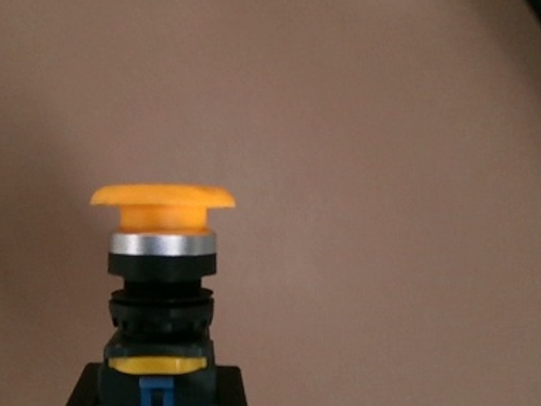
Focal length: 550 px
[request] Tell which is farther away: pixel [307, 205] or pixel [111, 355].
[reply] pixel [307, 205]
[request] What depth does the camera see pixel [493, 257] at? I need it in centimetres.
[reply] about 49.9 centimetres
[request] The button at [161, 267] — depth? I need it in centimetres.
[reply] about 13.3 centimetres
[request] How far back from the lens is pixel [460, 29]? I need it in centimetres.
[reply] about 49.1 centimetres
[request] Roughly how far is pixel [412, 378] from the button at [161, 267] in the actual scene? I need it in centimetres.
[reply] about 40.4 centimetres
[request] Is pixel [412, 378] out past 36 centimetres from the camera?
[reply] yep
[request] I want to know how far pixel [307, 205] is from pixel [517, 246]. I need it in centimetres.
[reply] about 19.0 centimetres
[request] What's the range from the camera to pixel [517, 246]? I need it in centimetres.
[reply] about 50.3 centimetres
